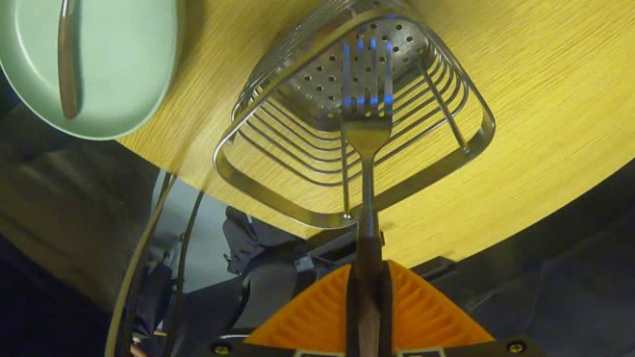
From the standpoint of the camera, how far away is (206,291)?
7.423 feet

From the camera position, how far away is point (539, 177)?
260 mm

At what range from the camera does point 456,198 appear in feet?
0.957

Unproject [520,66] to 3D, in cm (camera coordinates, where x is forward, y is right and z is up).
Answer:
(17.0, 14.1, 8.8)

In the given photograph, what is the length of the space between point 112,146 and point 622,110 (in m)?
0.649

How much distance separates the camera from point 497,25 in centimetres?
15.1

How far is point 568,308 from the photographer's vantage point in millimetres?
463

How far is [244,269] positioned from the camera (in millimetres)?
905

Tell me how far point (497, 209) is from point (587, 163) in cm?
12.1

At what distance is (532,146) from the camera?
0.746 feet

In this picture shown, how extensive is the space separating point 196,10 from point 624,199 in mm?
838

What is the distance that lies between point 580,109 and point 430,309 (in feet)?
0.773

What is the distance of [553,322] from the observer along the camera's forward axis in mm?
476

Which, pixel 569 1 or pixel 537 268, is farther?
pixel 537 268

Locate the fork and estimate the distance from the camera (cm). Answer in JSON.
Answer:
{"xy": [366, 141], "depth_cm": 15.3}

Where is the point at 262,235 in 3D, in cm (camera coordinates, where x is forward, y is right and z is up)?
(83.2, -15.5, -18.0)

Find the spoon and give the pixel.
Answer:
[67, 49]

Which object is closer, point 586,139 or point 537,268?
point 586,139

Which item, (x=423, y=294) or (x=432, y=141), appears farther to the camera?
(x=432, y=141)
